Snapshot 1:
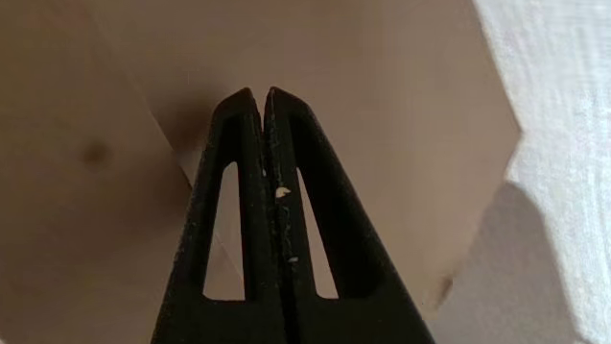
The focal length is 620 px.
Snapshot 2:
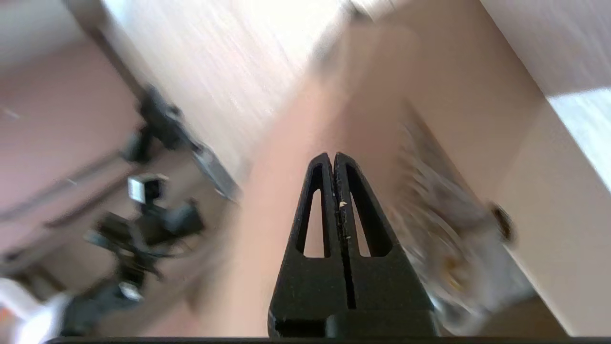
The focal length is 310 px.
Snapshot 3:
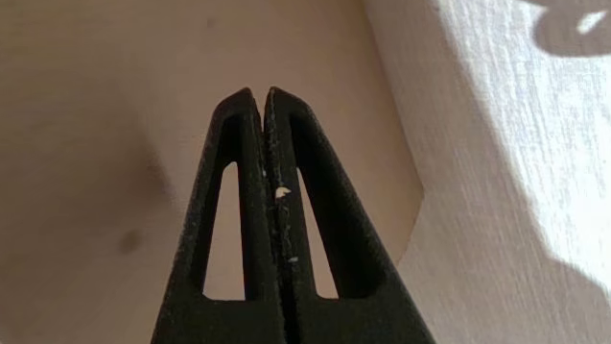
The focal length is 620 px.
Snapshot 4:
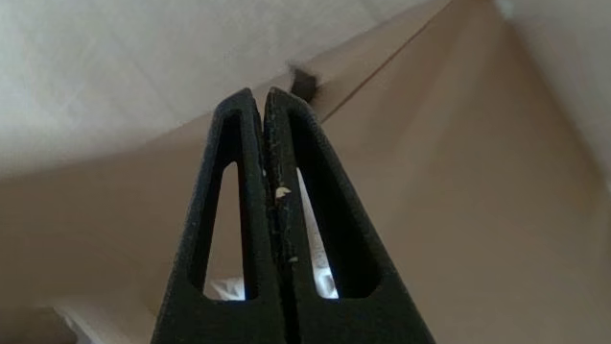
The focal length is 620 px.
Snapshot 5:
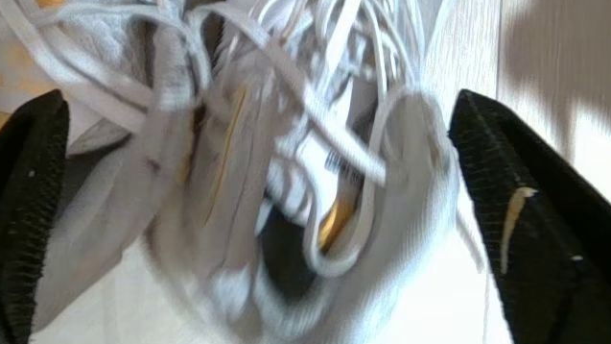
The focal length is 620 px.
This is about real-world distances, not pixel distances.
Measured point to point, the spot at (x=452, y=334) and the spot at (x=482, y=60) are 147 millimeters apart.
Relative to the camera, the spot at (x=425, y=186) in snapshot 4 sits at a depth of 180 millimeters.
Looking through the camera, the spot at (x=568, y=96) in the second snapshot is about 229 millimeters away.
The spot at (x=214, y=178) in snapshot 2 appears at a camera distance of 1141 millimeters.
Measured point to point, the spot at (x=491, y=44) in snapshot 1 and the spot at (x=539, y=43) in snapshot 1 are 14 millimeters apart.
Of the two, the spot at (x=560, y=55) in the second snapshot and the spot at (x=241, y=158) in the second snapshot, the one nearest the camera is the spot at (x=560, y=55) in the second snapshot.
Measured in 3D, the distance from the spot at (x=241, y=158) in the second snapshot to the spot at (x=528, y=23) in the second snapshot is 724 millimeters.
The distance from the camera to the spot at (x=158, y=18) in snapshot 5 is 204 millimeters.
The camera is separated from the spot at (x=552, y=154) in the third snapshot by 214 millimeters.
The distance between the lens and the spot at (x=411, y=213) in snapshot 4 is 174 millimeters.
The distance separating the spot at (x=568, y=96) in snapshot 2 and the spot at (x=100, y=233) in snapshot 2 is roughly 645 millimeters.
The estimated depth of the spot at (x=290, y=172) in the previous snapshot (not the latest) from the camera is 103 millimeters.
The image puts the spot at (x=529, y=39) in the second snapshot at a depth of 224 millimeters.
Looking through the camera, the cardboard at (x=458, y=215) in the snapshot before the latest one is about 186 millimeters away.
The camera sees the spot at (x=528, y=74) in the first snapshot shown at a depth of 205 millimeters.
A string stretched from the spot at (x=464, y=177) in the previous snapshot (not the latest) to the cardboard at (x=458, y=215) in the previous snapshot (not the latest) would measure 12 millimeters.
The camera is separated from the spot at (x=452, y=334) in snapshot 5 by 352 millimeters.
